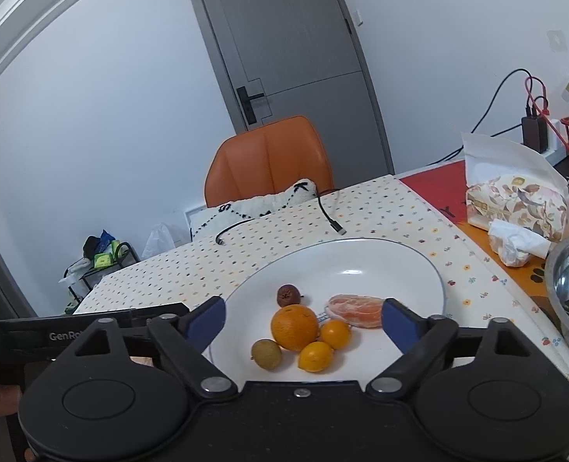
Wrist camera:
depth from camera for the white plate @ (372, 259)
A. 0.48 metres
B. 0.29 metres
B
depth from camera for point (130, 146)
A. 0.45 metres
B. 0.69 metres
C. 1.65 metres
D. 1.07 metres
C
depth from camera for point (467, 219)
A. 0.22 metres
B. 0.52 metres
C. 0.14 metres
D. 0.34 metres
D
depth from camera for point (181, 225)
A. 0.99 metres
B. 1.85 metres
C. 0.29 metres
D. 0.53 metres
B
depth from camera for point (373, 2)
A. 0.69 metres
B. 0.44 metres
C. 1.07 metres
C
